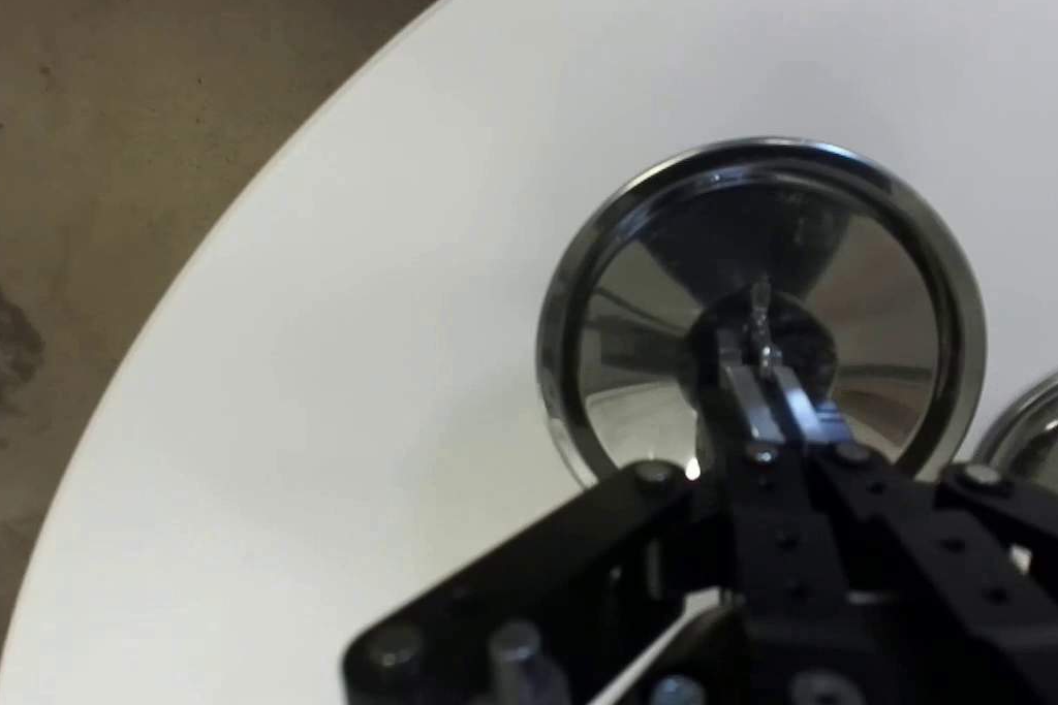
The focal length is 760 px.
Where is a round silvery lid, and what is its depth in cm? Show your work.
Position in the image: (776, 216)
Edge pixels: (541, 314), (980, 300)
Apparent span = sqrt((980 - 541)^2 + (314 - 300)^2) = 439 px
Actual span: about 10.7 cm
Depth = focal length * actual span / apparent span = 760 * 10.7 / 439 = 18.5 cm
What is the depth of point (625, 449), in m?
0.198
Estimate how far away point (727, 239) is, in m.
0.183
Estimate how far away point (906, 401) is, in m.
0.192
